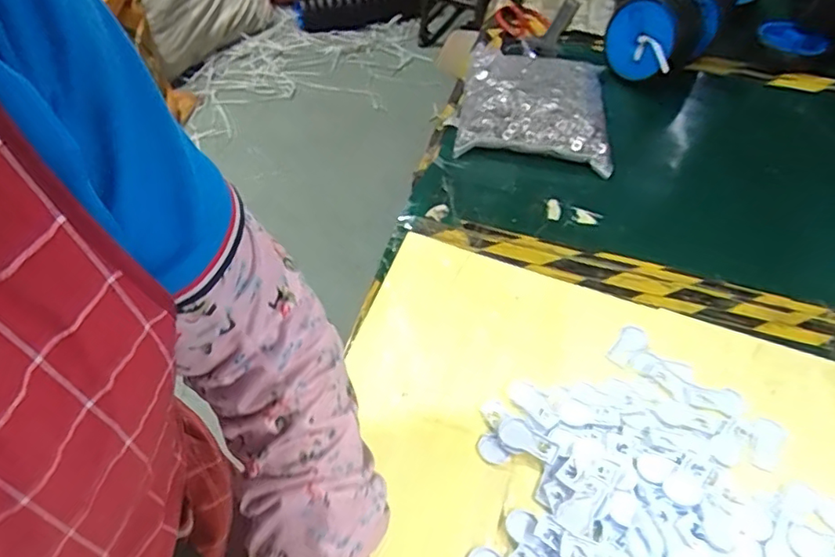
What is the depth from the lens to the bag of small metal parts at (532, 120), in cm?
92.1
